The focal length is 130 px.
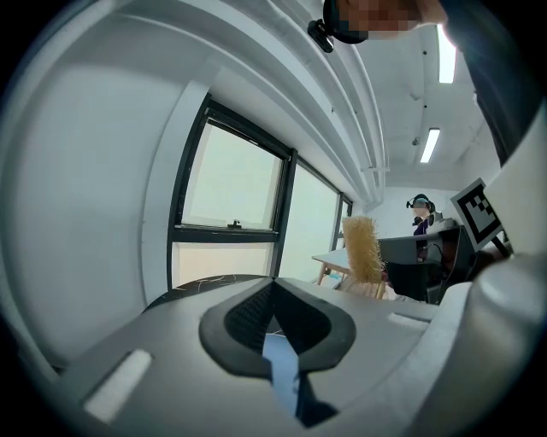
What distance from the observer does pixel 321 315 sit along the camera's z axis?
0.062m

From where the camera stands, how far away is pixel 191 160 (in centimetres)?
65.1

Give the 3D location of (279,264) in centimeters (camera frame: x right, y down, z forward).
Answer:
(6.1, 46.7, 121.2)

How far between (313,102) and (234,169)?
81.5 centimetres

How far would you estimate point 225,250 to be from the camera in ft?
3.022

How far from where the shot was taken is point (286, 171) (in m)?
1.218

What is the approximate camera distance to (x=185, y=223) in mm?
719

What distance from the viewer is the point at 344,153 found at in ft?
4.638

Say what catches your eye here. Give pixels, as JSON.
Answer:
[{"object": "sponge", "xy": [362, 247]}]

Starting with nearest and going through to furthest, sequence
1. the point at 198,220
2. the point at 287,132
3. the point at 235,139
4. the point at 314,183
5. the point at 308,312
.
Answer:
the point at 308,312 → the point at 198,220 → the point at 235,139 → the point at 287,132 → the point at 314,183

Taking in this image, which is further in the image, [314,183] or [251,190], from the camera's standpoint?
[314,183]

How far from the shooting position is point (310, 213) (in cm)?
167.6

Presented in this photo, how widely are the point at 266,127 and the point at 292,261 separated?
1.424 metres

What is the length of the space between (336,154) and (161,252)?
5.874ft

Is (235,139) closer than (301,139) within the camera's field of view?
Yes

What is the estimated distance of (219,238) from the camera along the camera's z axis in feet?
2.741

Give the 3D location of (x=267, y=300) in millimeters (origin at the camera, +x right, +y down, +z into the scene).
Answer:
(-5, 71, 98)

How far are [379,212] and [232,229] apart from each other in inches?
161.44
